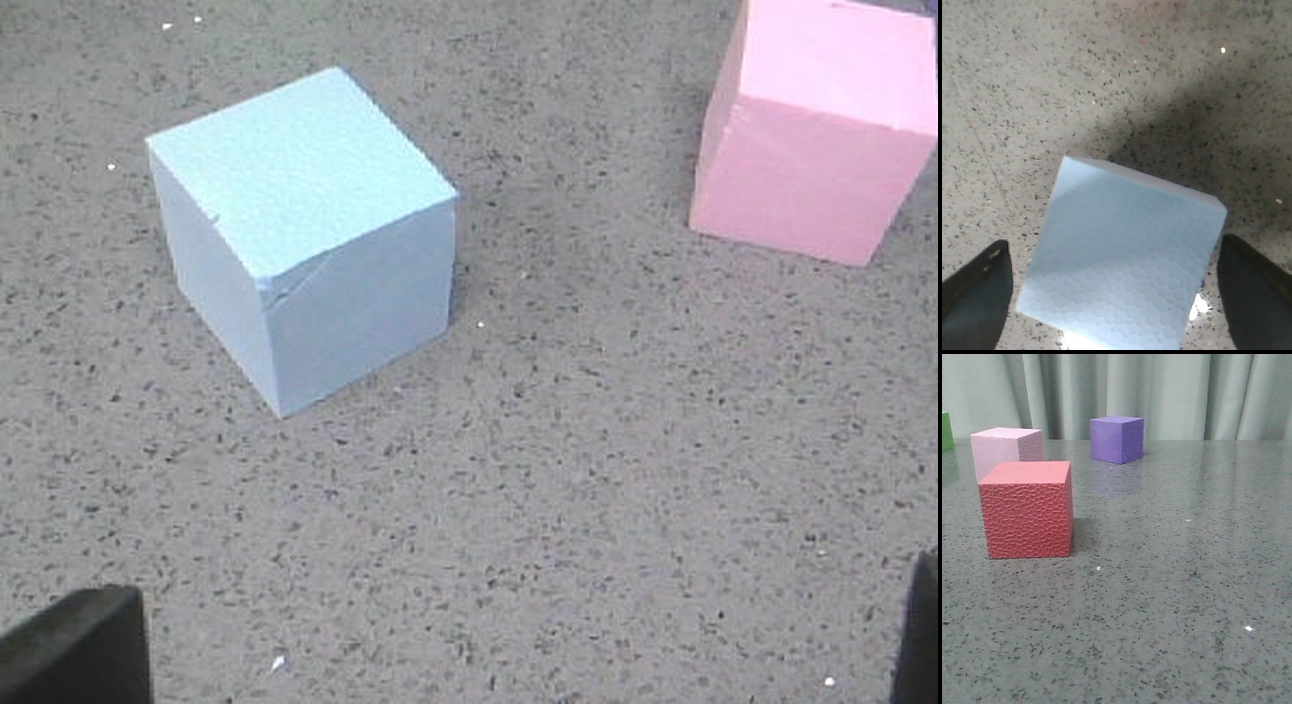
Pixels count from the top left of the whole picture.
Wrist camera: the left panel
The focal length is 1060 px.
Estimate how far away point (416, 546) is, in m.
0.29
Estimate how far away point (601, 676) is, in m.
0.27
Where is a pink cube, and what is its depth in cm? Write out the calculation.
Location: (822, 124)
Edges: (797, 252), (849, 2)
Apparent size = sqrt((849 - 797)^2 + (252 - 2)^2) = 255 px
Physical size: about 8.2 cm
Depth = focal length * physical size / apparent size = 1060 * 8.2 / 255 = 34.1 cm
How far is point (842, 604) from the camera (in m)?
0.29
